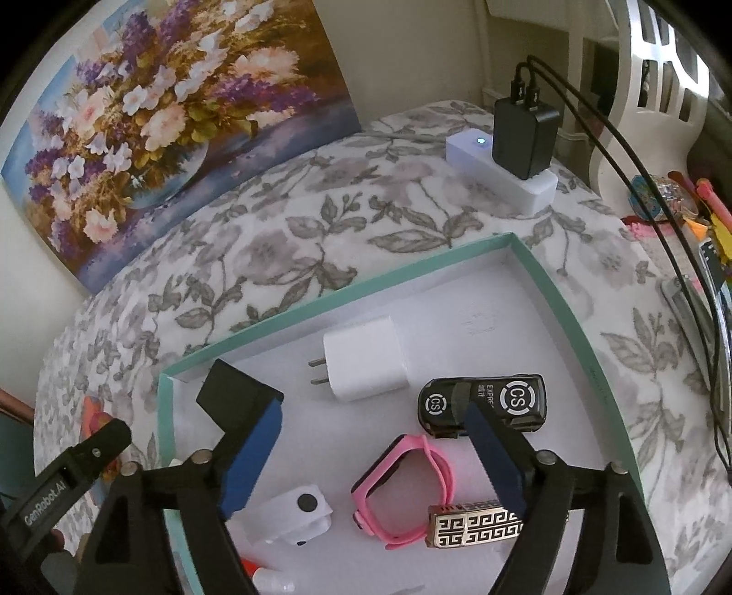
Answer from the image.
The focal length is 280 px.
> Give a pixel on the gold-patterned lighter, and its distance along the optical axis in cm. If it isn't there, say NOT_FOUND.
(476, 531), 9.9 cm
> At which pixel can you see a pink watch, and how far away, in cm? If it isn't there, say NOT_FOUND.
(403, 485), 14.0 cm
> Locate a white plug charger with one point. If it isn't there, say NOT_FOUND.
(366, 366)
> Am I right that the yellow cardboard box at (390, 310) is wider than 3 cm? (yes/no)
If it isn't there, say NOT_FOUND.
NOT_FOUND
